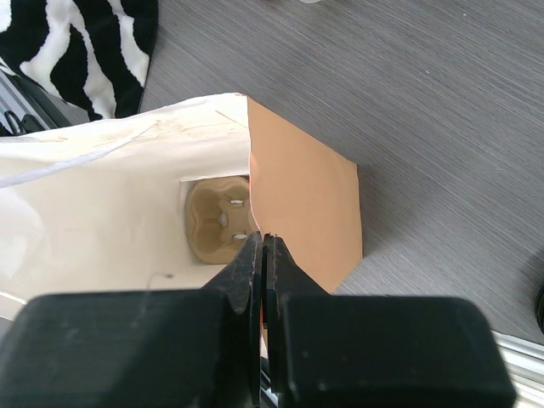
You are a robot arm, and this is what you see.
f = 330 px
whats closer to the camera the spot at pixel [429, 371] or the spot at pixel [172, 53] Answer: the spot at pixel [429, 371]
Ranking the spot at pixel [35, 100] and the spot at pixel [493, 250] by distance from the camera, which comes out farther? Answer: the spot at pixel [35, 100]
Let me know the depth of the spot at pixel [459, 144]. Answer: 34.3 centimetres
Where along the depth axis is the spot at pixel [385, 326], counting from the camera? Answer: 3.3 centimetres
